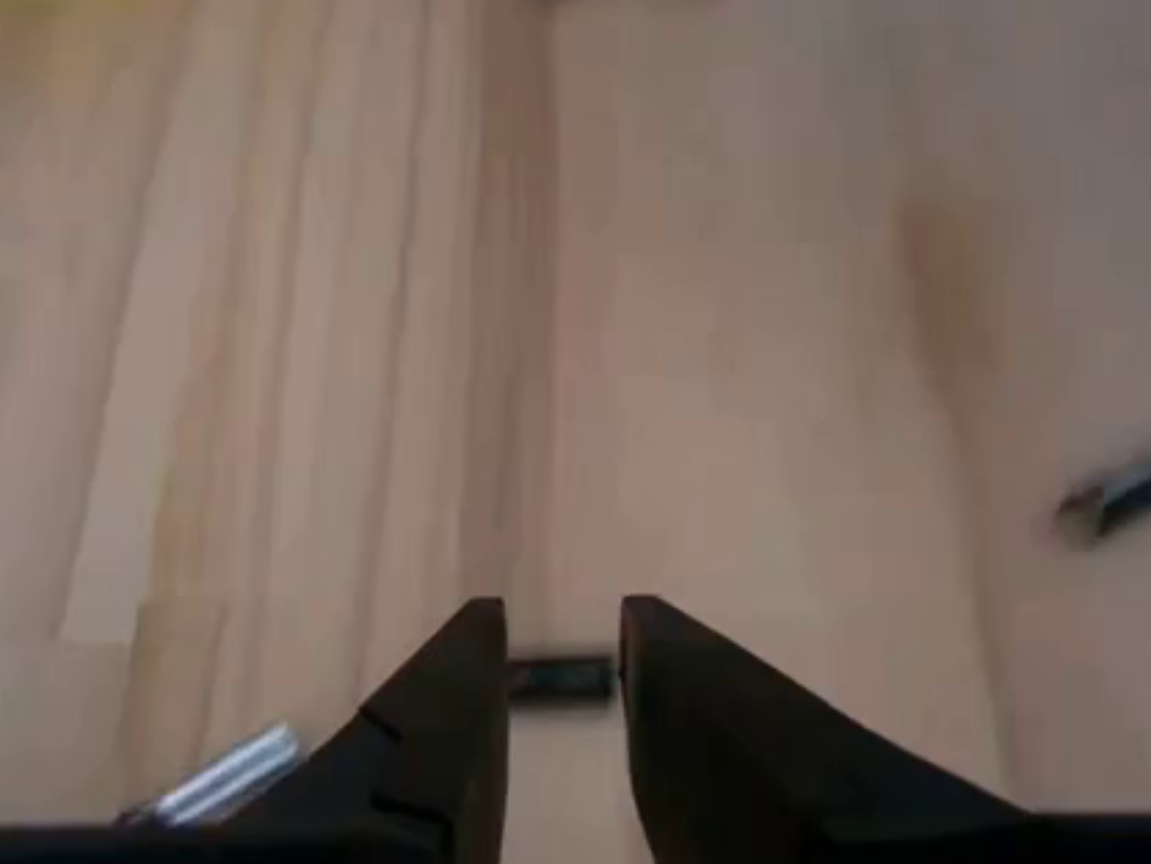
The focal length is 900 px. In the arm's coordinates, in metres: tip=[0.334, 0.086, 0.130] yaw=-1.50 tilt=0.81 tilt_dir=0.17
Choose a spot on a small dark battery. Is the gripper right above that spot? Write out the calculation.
Small dark battery: at (561, 680)
Going straight down, the gripper lands at: (588, 783)
Error right in the image ≈ -0.005 m
Error up in the image ≈ 0.023 m
Image right, in the arm's axes = (cos(yaw), sin(yaw)) = (cos(-1.50), sin(-1.50)) = (0.071, -0.997)
Image up, in the arm's axes = (-sin(yaw), cos(yaw)) = (0.997, 0.071)
Move = error right × image right + error up × image up = -0.005 × (0.071, -0.997) + 0.023 × (0.997, 0.071) = (0.023, 0.007) m
Target = tip + move = (0.334, 0.086) + (0.023, 0.007) = (0.357, 0.093) m
Distance to move = √(0.023² + 0.007²) = 0.024 m
Lined up (within 0.02 m)? 0.024 ≥ 0.02, so no
